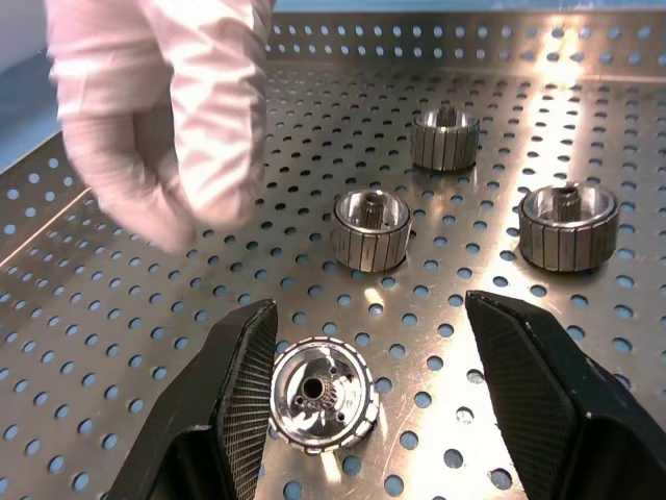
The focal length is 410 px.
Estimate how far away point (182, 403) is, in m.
0.066
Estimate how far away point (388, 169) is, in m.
0.266
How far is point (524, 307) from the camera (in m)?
0.082
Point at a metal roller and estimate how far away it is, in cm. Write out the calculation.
Pixel: (569, 219)
Edge pixels: (569, 182), (569, 271)
Apparent size = 271 - 182 = 89 px
Real size ≈ 4.2 cm
Depth = focal length × real size / apparent size = 410 × 4.2 / 89 = 19.3 cm
